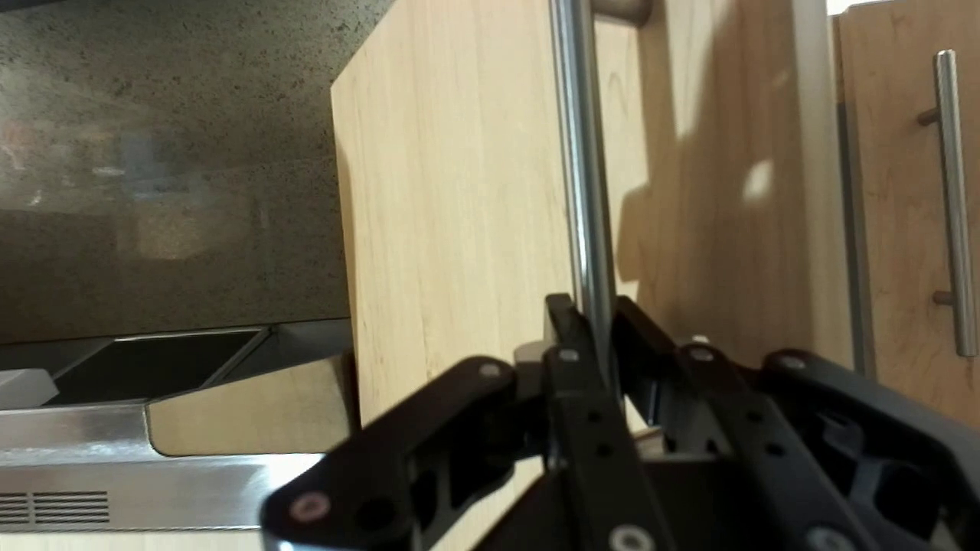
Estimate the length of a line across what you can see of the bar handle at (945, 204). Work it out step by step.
Real span ≈ 19.6 cm
Opposite edges: (934, 63), (958, 354)
Span in the image = √((958 − 934)² + (354 − 63)²) = 292 px
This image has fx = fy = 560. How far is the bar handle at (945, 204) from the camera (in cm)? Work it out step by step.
Depth = focal length × real span / span in the image = 560 × 19.6 / 292 = 37.6 cm
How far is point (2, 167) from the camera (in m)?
0.871
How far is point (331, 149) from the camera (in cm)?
78.0
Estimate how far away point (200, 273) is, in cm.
81.8
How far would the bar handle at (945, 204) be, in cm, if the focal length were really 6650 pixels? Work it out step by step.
Depth = focal length × real span / span in the image = 6650 × 19.6 / 292 = 446.4 cm
